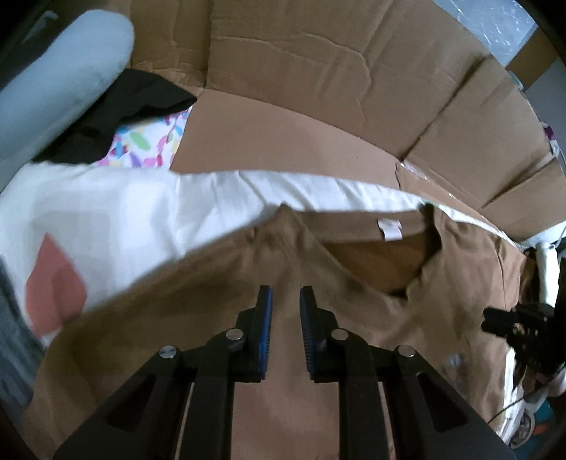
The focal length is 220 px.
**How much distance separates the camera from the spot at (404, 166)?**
28.6 cm

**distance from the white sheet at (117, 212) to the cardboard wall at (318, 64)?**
25.0 cm

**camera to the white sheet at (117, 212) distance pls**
11.7 cm

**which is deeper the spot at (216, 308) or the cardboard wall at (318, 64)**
the cardboard wall at (318, 64)

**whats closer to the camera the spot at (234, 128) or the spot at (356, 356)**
the spot at (356, 356)

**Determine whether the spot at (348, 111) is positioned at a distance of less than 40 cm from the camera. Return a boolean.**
true

